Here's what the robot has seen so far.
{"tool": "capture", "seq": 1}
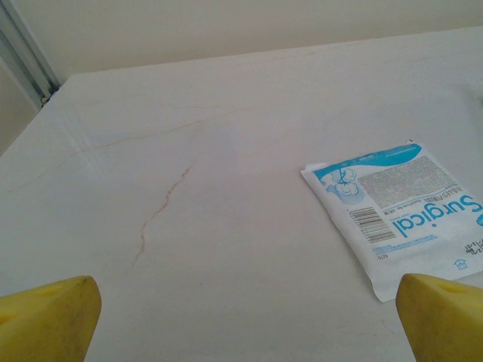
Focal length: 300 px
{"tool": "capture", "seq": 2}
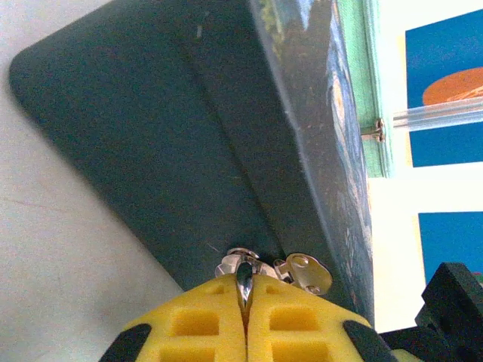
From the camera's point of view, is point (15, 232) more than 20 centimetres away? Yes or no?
No
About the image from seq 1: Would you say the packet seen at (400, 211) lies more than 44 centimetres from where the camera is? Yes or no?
No
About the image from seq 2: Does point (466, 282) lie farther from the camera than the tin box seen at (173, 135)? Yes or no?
Yes
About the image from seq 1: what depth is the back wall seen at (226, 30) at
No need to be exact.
~40 centimetres
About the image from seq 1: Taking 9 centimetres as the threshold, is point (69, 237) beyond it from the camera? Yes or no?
Yes
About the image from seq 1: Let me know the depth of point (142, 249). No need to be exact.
~20 centimetres
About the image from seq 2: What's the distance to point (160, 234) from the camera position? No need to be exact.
~11 centimetres
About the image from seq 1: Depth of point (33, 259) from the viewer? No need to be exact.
~21 centimetres
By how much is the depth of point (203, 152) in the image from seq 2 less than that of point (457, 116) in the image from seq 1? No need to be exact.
18 centimetres
